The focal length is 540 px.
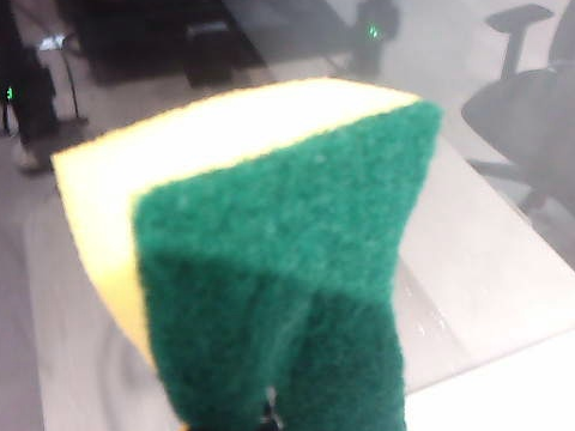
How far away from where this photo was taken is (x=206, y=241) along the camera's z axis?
0.075m

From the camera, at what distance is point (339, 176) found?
0.083 metres

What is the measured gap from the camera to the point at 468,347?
0.697m

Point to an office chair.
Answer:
(566, 109)

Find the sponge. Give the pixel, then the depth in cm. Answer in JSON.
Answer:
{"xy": [279, 266], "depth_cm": 8.3}

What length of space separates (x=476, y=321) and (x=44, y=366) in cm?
53.9

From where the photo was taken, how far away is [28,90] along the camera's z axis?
83.4 cm

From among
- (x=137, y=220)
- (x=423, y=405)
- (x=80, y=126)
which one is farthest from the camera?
(x=80, y=126)

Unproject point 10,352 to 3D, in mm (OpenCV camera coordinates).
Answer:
(-329, 162, 656)

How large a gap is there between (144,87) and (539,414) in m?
0.814

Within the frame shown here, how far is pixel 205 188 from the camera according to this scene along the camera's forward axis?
74 mm

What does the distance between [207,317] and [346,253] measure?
0.026 m

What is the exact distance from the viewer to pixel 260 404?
0.283 ft

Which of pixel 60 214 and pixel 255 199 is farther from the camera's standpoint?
pixel 60 214

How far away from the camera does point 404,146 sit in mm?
87

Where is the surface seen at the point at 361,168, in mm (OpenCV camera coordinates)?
(12, -7, 85)

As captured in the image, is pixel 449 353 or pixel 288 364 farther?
pixel 449 353

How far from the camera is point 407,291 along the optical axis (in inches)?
29.65
